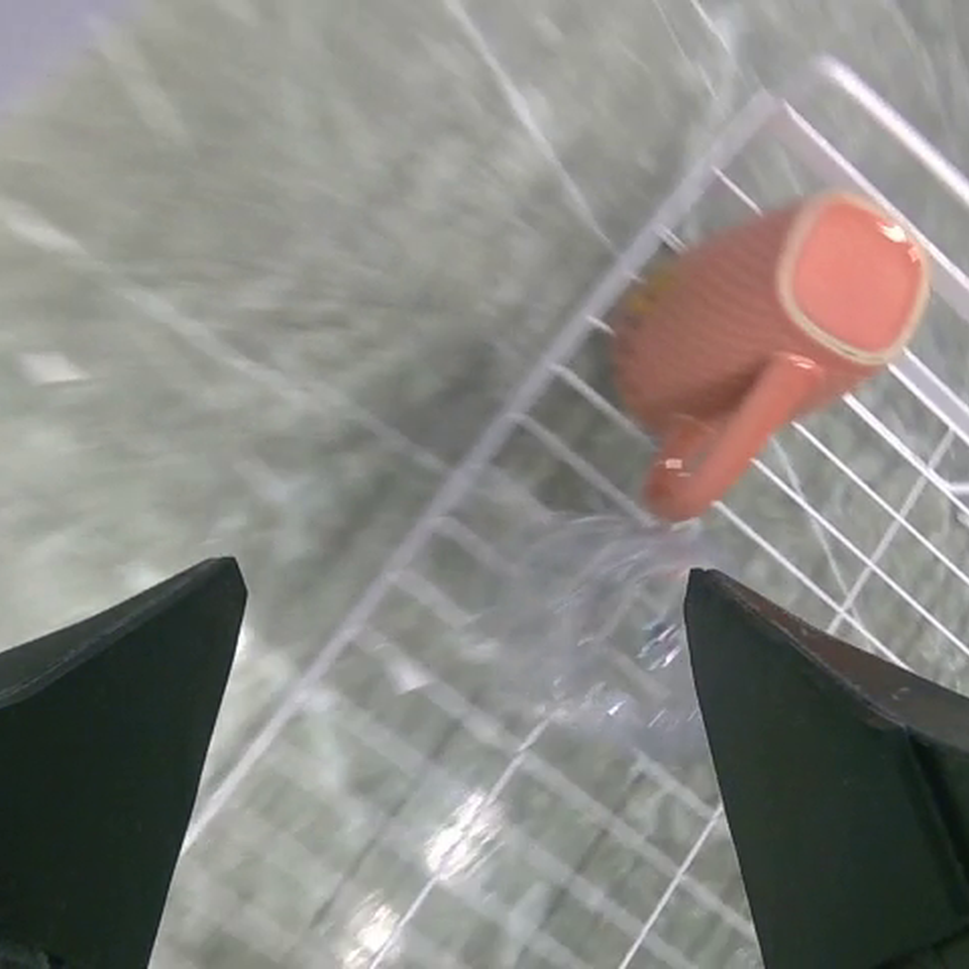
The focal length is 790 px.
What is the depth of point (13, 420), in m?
0.318
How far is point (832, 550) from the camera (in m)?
0.397
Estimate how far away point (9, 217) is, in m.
0.323
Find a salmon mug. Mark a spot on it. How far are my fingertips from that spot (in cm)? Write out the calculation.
Where the fingertips would meet: at (462, 583), depth ≈ 14.9 cm
Salmon mug: at (800, 301), depth ≈ 23.2 cm
Forward = object depth − fingertip depth = 23.2 − 14.9 = 8.3 cm
Right of the fingertips ≈ 9.6 cm
Down from the fingertips ≈ -7.3 cm
Straight-line distance = √(forward² + right² + down²) = √(8.3² + 9.6² + (-7.3)²) = 14.6 cm
